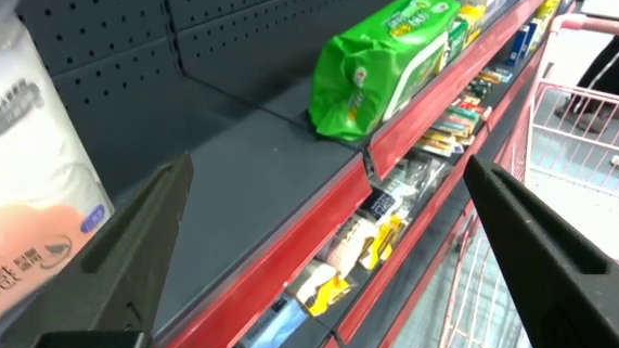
Q1. Measure point [377, 53] to the bare shelf at [250, 187], straight line.
A) 0.16 m
B) 0.09 m
A1. A

Q2. What distance separates the bare shelf at [250, 187] from the camera?
A) 0.51 m
B) 0.33 m
C) 0.78 m
D) 0.21 m
A2. B

Q3. In this image, is point [377, 53] over 0.47 m away from the camera?
A) Yes
B) No
A3. B

Q4. For point [105, 139] and point [15, 250], which is farther from the camera?
A) point [105, 139]
B) point [15, 250]
A4. A

Q5. How far apart are point [105, 139] and point [12, 176] in real space, point to point?
A) 0.10 m
B) 0.19 m
C) 0.37 m
D) 0.05 m
A5. B

Q6. Depth estimate for point [141, 247], please.
A) 0.13 m
B) 0.06 m
C) 0.09 m
D) 0.20 m
A6. C

Q7. Depth of point [12, 176] from the viewer?
A) 0.21 m
B) 0.12 m
A7. A

